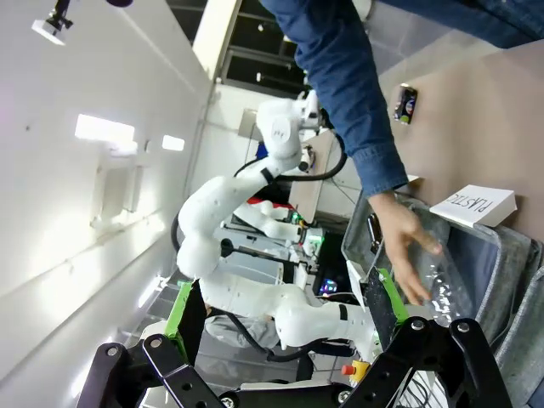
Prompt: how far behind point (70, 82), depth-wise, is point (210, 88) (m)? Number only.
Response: 3.99

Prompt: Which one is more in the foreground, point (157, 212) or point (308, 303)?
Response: point (308, 303)

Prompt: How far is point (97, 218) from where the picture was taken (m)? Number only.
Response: 2.60

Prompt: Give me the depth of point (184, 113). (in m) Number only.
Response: 4.58

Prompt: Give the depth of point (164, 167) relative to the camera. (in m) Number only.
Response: 4.24

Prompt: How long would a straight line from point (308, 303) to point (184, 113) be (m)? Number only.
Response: 4.38

